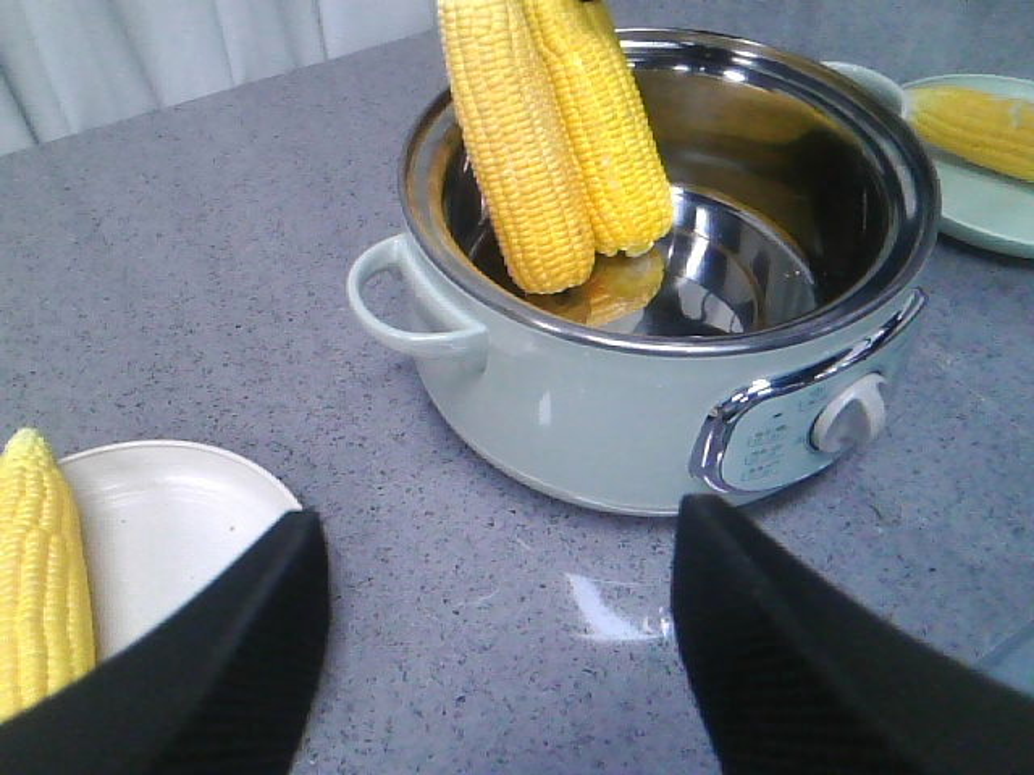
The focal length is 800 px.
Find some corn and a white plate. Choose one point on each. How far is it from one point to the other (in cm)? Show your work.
Corn: at (981, 128), depth: about 52.5 cm
White plate: at (170, 509), depth: about 39.1 cm
Offset in the image plane: about 52.3 cm
Depth offset = 52.5 - 39.1 = 13.4 cm
Straight-line distance = sqrt(offset in the image plane^2 + depth offset^2) = sqrt(52.3^2 + 13.4^2) = 54.0 cm
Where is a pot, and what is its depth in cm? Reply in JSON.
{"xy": [734, 386], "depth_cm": 29.7}
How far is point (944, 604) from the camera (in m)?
0.360
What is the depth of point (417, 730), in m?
0.330
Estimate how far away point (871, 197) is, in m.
0.364
